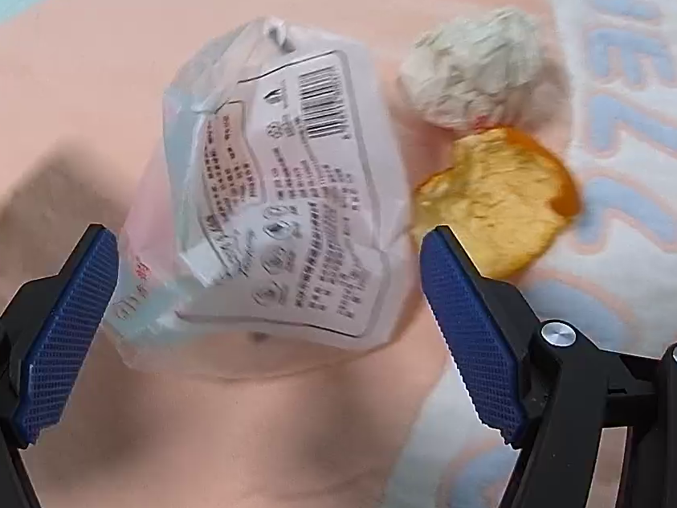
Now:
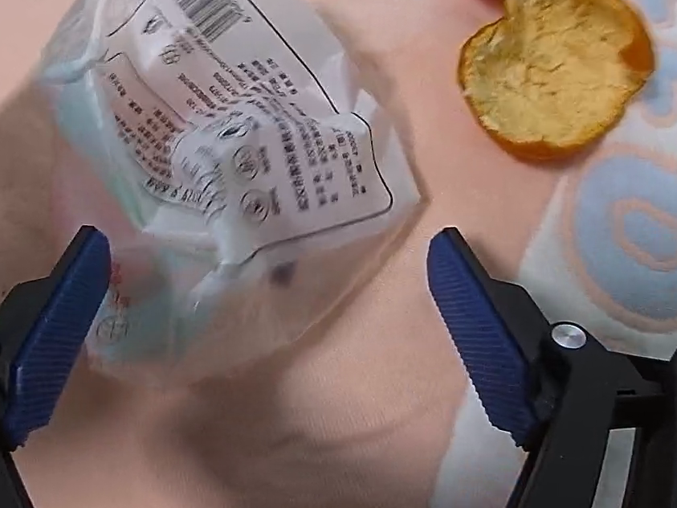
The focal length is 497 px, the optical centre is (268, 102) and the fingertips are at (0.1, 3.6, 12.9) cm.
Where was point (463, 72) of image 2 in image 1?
[413, 211]
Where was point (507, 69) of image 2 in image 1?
[453, 205]
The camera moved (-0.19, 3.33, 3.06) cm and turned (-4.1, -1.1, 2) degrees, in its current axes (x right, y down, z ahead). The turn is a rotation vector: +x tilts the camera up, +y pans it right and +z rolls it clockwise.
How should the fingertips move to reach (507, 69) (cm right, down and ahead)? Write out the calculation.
Same point in image 1: (453, 205)
Lens distortion: too large to triangulate
Depth ≈ 13.4 cm
Right of the camera ≈ 7.1 cm
Down from the camera ≈ -1.0 cm
Offset = (right, down, depth) - fingertips = (7.1, -1.0, 13.4) - (0.1, 3.6, 12.9) = (7.0, -4.6, 0.5) cm
Between the fingers? no
